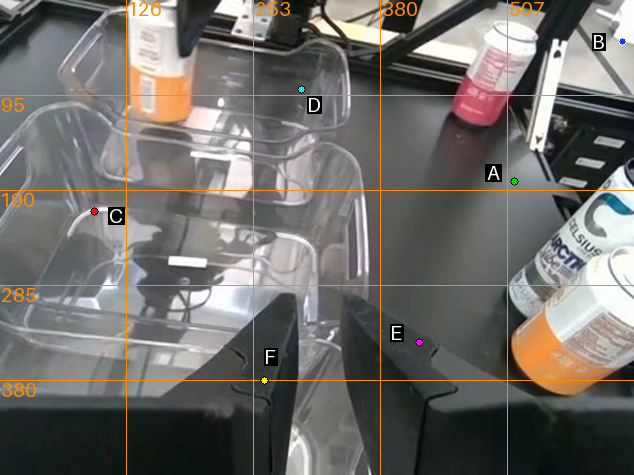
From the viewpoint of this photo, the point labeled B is three hundred fifty-four centimetres away.
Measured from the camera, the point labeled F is six centimetres away.
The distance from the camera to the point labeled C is thirty-eight centimetres.
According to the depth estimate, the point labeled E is eight centimetres from the camera.
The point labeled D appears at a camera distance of fifty-nine centimetres.
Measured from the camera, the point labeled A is fifty-five centimetres away.
